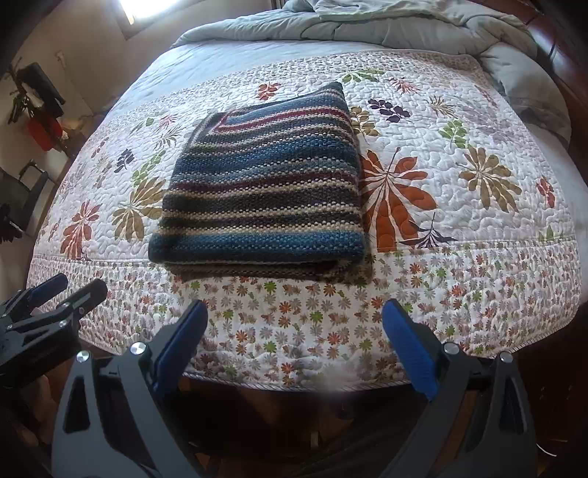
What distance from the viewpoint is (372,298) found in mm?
226

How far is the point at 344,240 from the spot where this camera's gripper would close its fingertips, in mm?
74

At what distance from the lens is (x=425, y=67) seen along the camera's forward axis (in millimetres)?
411

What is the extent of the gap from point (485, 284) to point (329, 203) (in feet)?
0.723

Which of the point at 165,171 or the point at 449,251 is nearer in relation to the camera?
the point at 449,251

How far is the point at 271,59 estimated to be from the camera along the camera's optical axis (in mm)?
567

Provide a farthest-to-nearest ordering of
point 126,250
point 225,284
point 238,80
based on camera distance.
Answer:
point 238,80 > point 126,250 > point 225,284

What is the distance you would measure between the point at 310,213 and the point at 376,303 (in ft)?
0.388

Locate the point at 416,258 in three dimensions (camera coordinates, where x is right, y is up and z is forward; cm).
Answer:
(14.0, -1.9, 23.5)

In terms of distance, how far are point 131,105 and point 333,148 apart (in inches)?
38.68

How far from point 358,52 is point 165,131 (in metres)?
0.599

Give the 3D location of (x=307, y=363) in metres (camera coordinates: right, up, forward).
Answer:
(0.012, -0.126, 0.211)

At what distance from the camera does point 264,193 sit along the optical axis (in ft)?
0.711

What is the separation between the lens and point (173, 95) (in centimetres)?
57.0

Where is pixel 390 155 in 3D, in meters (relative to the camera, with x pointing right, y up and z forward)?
(0.137, 0.124, 0.290)

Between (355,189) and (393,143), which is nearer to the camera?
(355,189)

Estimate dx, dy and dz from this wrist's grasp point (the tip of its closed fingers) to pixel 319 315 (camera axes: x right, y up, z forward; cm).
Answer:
(2.4, -4.1, 10.0)

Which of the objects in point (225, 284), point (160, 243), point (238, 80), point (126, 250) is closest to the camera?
point (160, 243)

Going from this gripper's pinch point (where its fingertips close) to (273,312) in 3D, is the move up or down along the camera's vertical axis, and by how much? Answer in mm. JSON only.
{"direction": "down", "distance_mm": 40}

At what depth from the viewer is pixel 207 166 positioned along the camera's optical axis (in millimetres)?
238

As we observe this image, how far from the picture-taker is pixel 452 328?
192 millimetres

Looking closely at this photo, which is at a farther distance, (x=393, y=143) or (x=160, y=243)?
(x=393, y=143)

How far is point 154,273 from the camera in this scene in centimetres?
27.7

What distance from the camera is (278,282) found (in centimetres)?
25.1

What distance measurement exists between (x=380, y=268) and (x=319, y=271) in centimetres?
7.0

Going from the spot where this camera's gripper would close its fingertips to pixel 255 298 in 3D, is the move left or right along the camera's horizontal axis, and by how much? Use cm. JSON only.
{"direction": "left", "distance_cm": 4.6}

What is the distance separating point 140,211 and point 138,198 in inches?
1.59
